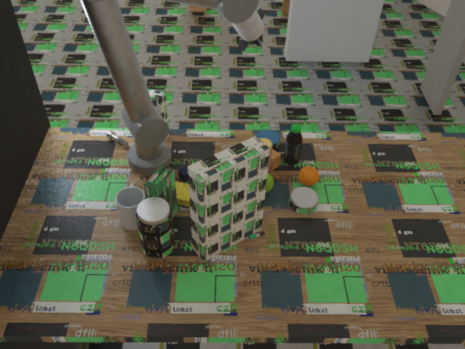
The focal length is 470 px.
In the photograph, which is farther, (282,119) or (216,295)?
(282,119)

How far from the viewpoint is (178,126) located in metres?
3.002

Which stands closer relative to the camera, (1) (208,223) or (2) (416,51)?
(1) (208,223)

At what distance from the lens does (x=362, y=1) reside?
325.6 cm

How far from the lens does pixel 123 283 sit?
1195 millimetres

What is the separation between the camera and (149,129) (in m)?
1.365

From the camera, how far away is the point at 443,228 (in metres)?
1.346

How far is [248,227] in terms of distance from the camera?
1.279m

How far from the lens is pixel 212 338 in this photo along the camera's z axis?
1.103 meters

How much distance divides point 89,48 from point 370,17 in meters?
2.110

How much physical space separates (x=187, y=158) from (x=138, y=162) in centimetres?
16.2

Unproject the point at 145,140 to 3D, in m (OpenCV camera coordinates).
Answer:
(-0.255, -0.099, 1.386)

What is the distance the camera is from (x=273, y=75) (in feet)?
11.303

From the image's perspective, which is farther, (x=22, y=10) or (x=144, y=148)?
(x=22, y=10)

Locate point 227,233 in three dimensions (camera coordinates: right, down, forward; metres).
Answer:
(-0.014, 0.155, 1.233)

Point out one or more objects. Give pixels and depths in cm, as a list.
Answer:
- box [227,196]: 113.3 cm
- jar [155,227]: 115.7 cm

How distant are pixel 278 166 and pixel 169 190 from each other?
1.332 feet

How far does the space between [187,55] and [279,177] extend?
237.4cm
